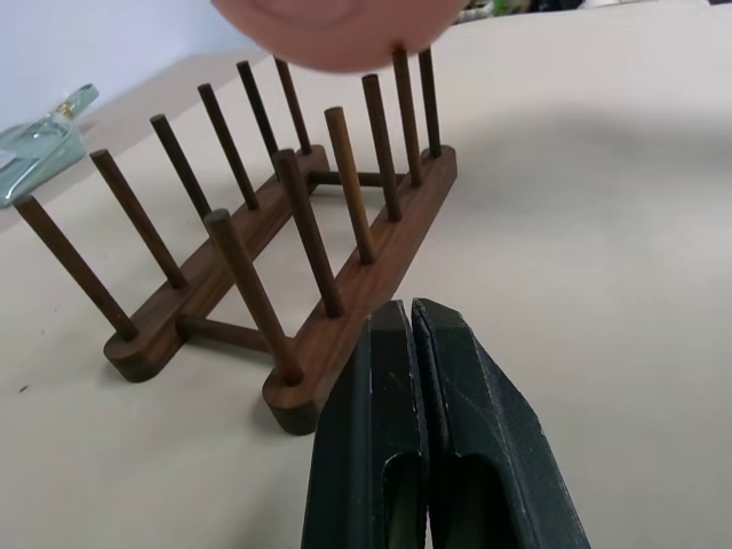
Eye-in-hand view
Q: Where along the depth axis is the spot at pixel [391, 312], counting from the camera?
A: 0.086 m
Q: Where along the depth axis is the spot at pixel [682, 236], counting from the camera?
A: 0.215 m
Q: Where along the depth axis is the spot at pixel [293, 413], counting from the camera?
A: 0.168 m
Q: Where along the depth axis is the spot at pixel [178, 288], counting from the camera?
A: 0.238 m
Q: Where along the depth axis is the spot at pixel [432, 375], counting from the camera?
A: 0.070 m
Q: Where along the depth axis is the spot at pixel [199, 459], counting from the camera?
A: 0.176 m
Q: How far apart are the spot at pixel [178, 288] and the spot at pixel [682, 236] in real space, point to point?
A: 0.253 m
